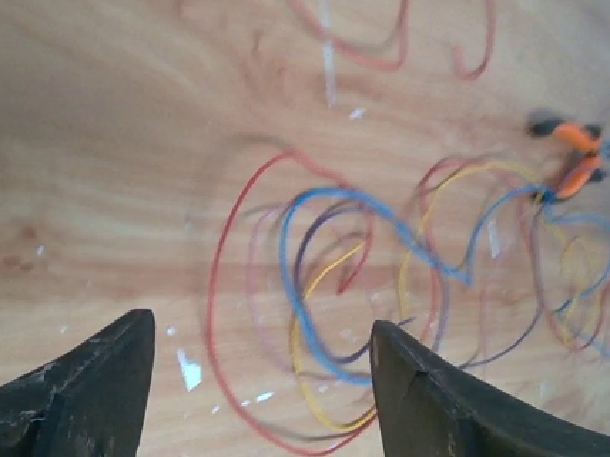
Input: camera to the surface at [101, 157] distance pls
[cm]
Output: Around 19.9 centimeters.
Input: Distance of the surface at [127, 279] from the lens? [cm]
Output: It's about 20.4 centimeters away.
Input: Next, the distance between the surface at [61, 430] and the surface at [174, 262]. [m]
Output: Roughly 0.138 meters.
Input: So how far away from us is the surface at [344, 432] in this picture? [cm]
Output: Roughly 28.4 centimeters from the viewpoint.
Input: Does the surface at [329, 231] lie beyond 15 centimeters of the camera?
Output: Yes
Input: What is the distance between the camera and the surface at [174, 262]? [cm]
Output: It's 21.8 centimeters away.
